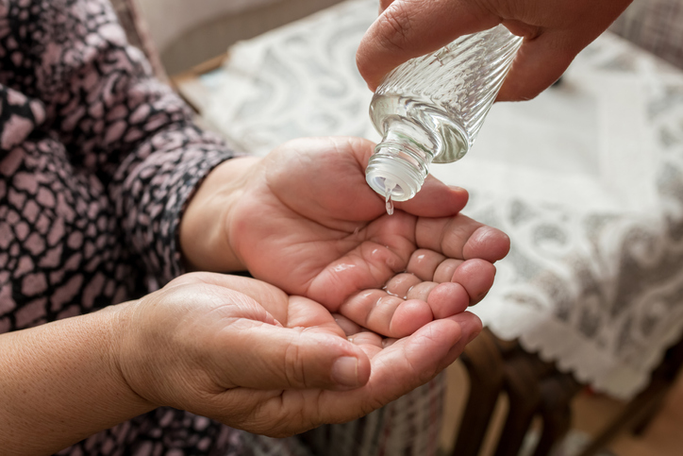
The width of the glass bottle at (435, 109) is 4.7 cm.
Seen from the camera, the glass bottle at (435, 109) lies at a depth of 31.9 cm.
